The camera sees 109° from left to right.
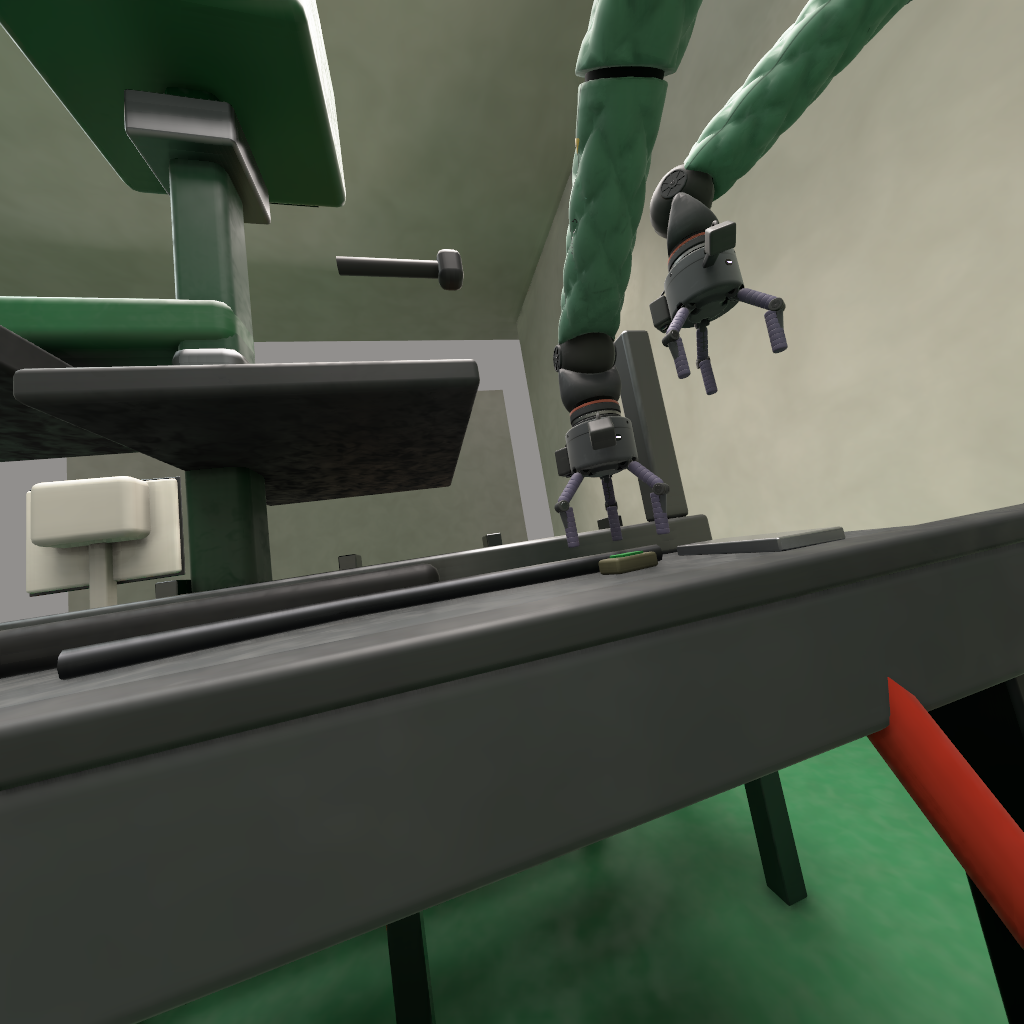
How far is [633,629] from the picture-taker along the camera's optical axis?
0.516ft

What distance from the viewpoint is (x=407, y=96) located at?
2579mm

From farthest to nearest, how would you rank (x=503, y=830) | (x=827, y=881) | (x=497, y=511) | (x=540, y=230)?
(x=497, y=511)
(x=540, y=230)
(x=827, y=881)
(x=503, y=830)

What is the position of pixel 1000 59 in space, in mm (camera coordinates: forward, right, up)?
(1008, 1369, 1268)

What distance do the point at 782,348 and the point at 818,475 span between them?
160.3cm

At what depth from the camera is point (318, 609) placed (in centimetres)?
39.0

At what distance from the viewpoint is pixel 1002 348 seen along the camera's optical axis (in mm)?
1069

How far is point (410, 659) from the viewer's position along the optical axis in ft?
0.443

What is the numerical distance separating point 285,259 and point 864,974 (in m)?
5.475

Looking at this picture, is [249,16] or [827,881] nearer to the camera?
[249,16]

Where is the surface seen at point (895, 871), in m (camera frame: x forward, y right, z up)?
(0.874, 0.932, -0.873)

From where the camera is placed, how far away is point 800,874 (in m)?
0.851

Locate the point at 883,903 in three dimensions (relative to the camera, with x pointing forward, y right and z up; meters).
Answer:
(0.810, 0.836, -0.881)

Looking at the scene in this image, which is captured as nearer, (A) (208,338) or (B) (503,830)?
(B) (503,830)

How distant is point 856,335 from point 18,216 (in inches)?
229.04

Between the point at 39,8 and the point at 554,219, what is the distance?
397.0cm

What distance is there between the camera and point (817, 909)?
0.820m

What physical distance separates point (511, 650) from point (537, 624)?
0.015 metres

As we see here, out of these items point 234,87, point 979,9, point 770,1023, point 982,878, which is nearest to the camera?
point 982,878

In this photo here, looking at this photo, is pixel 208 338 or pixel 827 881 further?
pixel 827 881

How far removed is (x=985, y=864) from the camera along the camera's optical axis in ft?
0.545

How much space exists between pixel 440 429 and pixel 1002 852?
2.166 feet

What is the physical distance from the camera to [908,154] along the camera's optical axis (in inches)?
47.43
